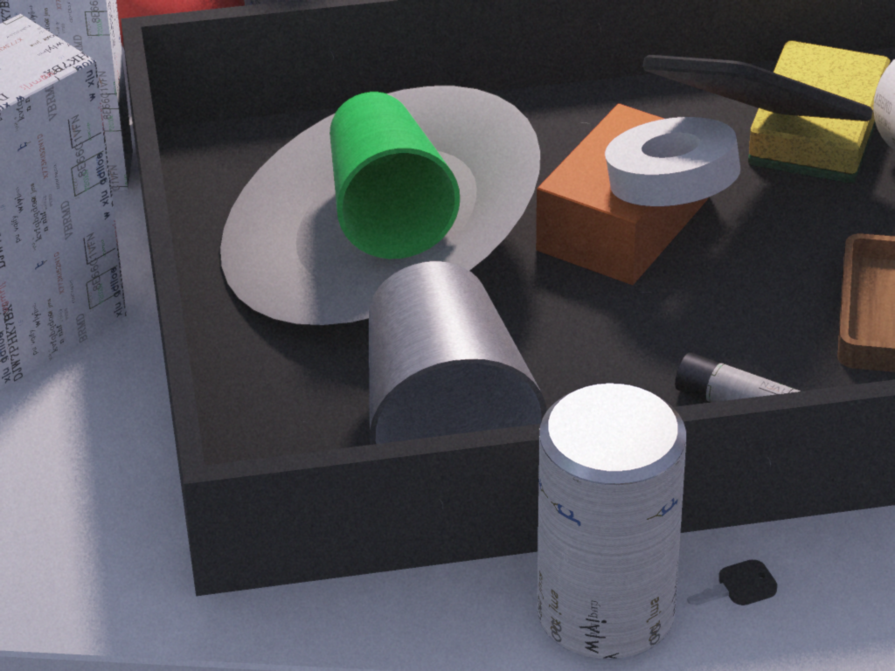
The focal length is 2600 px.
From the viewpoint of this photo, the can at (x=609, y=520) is 3.8 feet away.
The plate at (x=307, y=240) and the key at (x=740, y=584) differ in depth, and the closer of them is the key.
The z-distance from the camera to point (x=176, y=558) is 4.2 feet.
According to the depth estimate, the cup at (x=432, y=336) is 4.2 feet from the camera.
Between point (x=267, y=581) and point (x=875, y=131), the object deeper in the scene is point (x=875, y=131).
